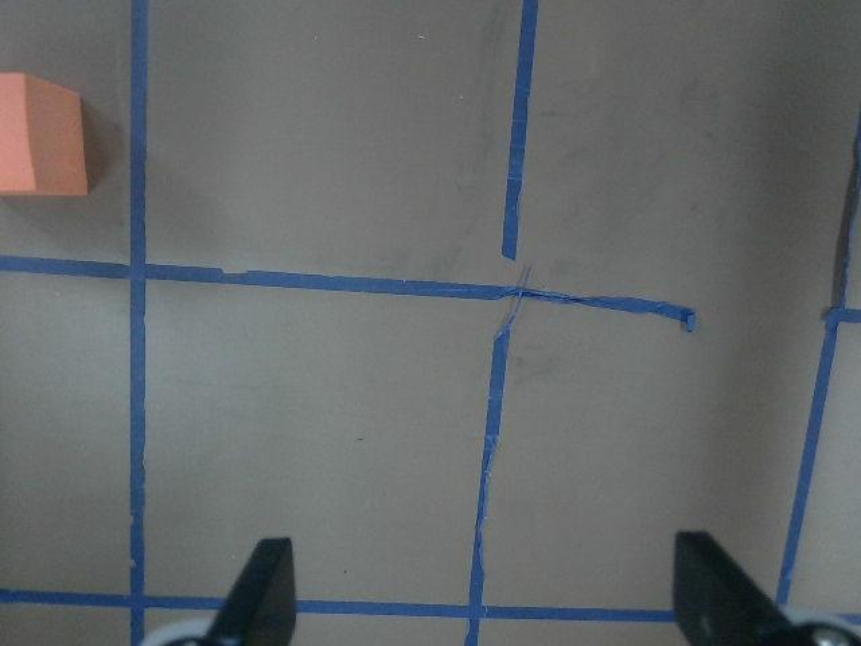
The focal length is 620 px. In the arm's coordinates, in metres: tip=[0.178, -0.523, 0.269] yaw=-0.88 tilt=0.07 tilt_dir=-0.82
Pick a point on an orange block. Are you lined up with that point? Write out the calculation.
Orange block: at (41, 113)
Where the gripper would land: (426, 369)
Offset right in the picture ≈ -0.219 m
Offset up in the picture ≈ 0.163 m
Picture right, in the arm's axes = (cos(yaw), sin(yaw)) = (cos(-0.88), sin(-0.88)) = (0.637, -0.771)
Picture up, in the arm's axes = (-sin(yaw), cos(yaw)) = (0.771, 0.637)
Move = offset right · picture right + offset up · picture up = -0.219 · (0.637, -0.771) + 0.163 · (0.771, 0.637) = (-0.014, 0.273) m
Target = tip + move = (0.178, -0.523) + (-0.014, 0.273) = (0.164, -0.250) m
Distance to move = √((-0.014)² + 0.273²) = 0.273 m
Lined up (within 0.02 m)? 0.273 ≥ 0.02, so no
